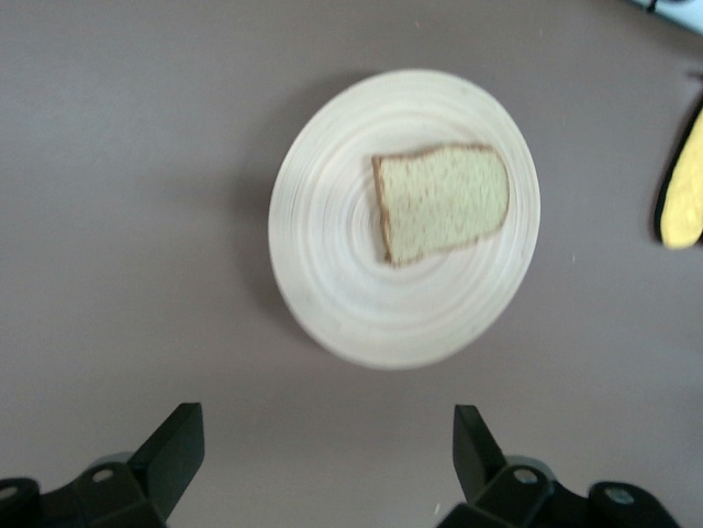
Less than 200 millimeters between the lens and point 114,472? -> Yes.
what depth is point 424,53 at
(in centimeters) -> 44.4 centimeters, roughly.
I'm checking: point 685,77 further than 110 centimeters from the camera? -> No.
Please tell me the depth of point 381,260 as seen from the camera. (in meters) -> About 0.472 meters from the camera.
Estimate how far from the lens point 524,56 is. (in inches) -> Roughly 18.9 inches from the viewpoint.
